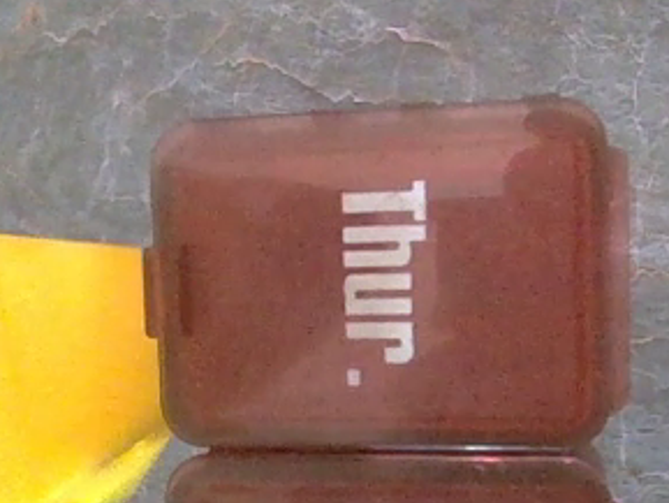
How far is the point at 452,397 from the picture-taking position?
0.072 m

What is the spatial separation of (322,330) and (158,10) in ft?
0.939

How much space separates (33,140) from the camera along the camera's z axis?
1.237 feet

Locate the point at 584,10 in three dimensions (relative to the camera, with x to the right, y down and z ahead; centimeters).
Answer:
(6.2, -5.9, 22.5)

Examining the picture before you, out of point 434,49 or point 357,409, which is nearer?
point 357,409

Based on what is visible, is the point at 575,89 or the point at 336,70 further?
the point at 336,70

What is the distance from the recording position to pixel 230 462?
0.257 ft

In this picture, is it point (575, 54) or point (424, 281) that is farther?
point (575, 54)

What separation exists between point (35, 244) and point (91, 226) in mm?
254

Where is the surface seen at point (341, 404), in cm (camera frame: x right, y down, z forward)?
(0.1, 1.3, 7.5)

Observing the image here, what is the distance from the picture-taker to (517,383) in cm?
7.0

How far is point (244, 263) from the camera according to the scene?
0.078 m

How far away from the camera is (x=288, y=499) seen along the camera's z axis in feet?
0.249

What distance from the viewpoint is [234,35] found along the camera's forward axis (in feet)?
1.013

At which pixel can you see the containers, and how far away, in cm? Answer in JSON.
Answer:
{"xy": [383, 467], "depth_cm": 7.4}

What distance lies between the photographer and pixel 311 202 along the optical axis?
7.6 cm

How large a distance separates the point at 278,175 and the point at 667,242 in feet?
0.474
